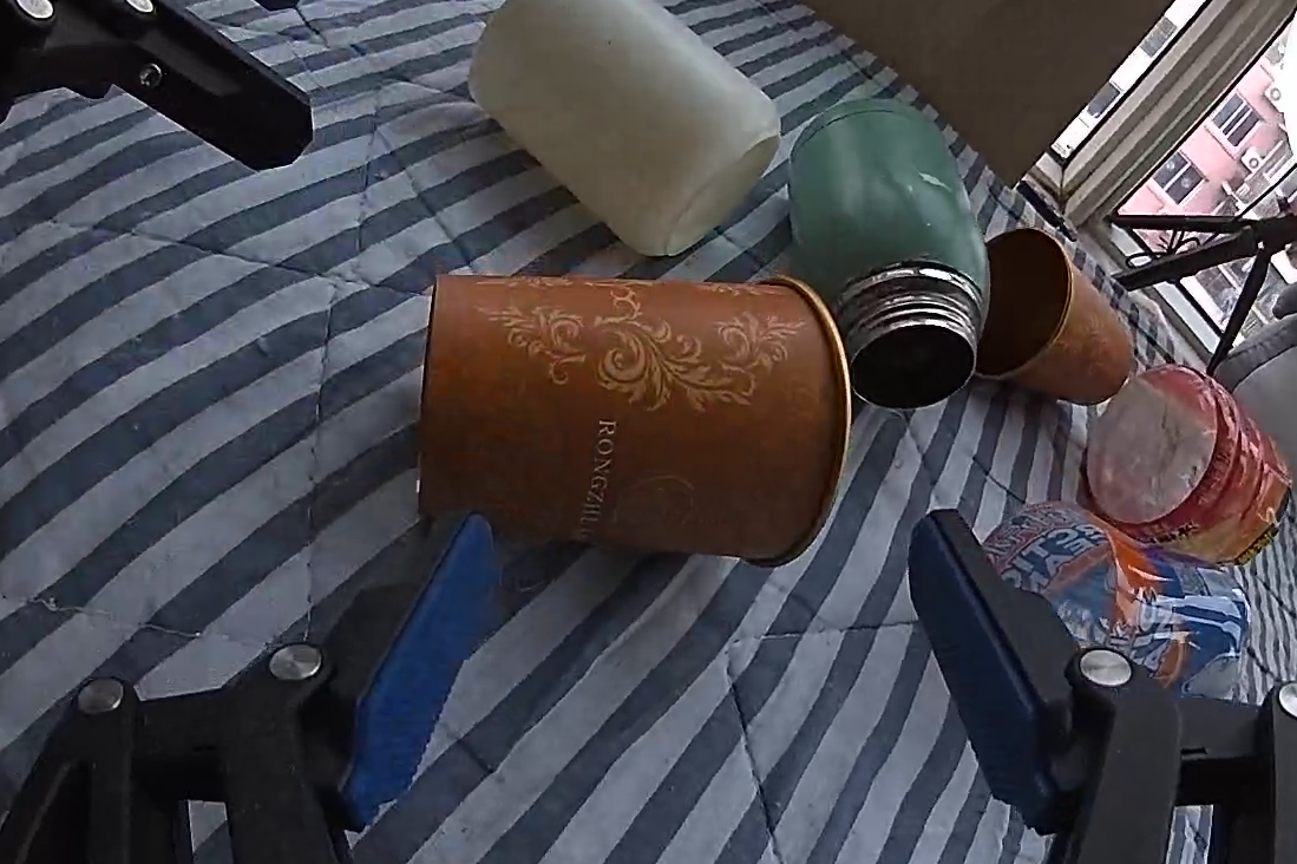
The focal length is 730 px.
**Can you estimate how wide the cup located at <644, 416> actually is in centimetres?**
For the cup located at <644, 416>, the width is 5.7 cm.

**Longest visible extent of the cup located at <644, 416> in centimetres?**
Lengthwise, the cup located at <644, 416> comes in at around 8.5 cm.

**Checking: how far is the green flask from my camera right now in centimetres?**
The green flask is at a depth of 24.4 cm.

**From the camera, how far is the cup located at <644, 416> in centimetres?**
From where the picture was taken, the cup located at <644, 416> is about 13.8 cm away.

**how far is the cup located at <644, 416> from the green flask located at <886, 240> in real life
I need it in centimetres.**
Taking depth into account, the green flask located at <886, 240> and the cup located at <644, 416> are 13.8 cm apart.

